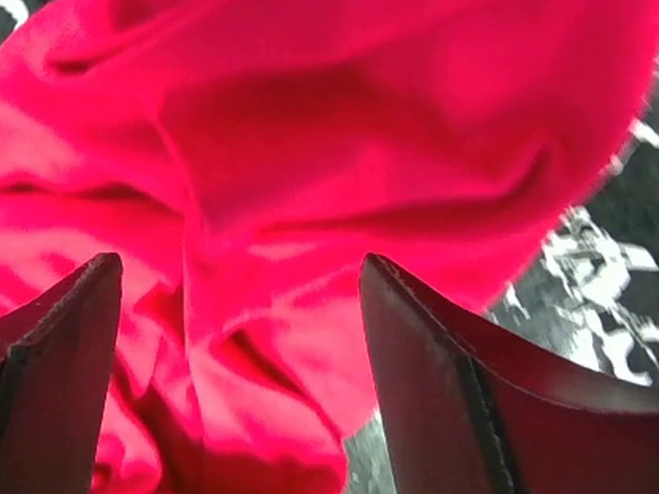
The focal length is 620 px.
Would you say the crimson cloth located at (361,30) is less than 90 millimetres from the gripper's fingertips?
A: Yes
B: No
A

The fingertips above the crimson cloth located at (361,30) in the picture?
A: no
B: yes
A

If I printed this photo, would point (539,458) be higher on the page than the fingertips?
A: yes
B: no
B

